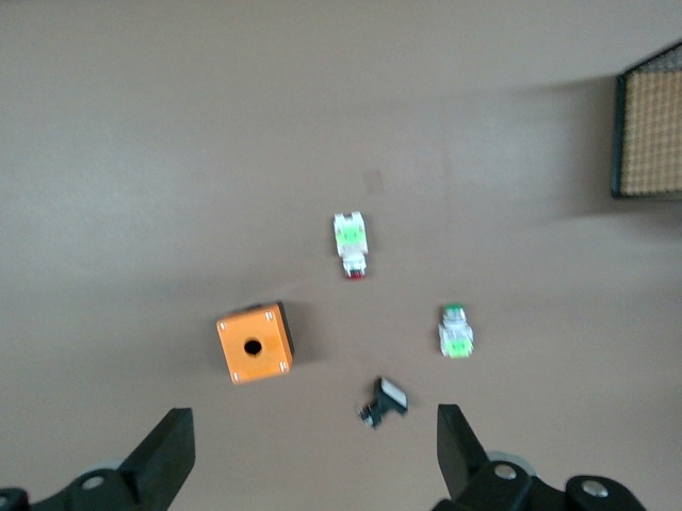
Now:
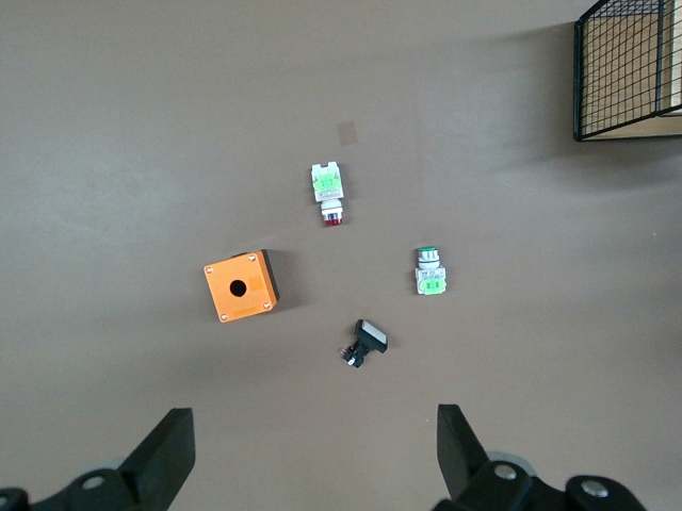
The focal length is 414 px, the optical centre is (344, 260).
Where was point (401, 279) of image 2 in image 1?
[424, 337]
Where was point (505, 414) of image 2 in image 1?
hidden
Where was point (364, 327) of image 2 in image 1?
[384, 387]
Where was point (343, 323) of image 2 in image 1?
[361, 380]
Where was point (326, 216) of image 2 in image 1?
[348, 269]
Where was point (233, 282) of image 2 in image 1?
[248, 341]
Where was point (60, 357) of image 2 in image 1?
[56, 407]
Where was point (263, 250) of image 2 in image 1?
[280, 303]
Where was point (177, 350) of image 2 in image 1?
[183, 404]
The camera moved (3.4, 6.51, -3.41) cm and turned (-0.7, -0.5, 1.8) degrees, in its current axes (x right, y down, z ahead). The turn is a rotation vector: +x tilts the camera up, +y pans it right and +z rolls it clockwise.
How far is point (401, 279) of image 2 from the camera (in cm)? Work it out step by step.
Match in image 1: (424, 337)
Lens distortion: small
With the camera's turn undone = (424, 337) rotated by (0.7, 0.5, -1.8) degrees = (430, 329)
Parallax in y = 329 − 279 = 50 px
Pixels from centre = 329 − 260 = 69 px
Depth = (focal length × move down − pixels from centre × move ahead) ÷ parallax = (414 × 6.51 − 69 × (-3.41)) ÷ 50 = (2695.14 − (-235.29)) ÷ 50 = 2930.43 ÷ 50 = 58.6 cm
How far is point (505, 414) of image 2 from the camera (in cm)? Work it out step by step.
Match in image 1: hidden, so can't triangulate
Depth by eye ≈ 61.0 cm
